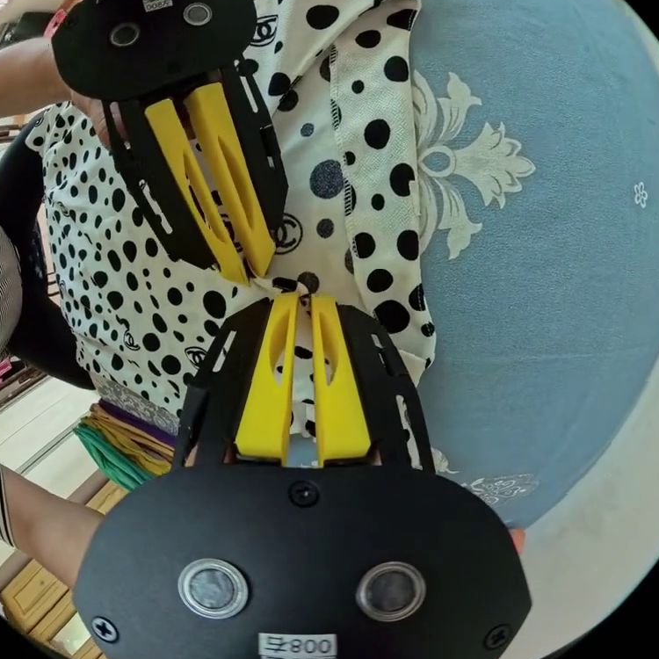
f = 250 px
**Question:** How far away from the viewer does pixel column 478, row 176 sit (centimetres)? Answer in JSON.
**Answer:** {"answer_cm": 14.8}

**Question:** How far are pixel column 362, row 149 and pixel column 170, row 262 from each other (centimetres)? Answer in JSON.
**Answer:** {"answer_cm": 23.7}

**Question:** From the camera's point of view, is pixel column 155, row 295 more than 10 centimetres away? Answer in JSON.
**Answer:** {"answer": true}

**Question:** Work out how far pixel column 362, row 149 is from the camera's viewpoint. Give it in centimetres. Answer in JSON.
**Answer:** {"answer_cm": 15.7}

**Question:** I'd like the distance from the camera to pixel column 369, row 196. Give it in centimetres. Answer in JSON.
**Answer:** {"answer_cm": 17.3}

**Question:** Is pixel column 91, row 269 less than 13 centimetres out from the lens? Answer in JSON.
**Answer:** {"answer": false}

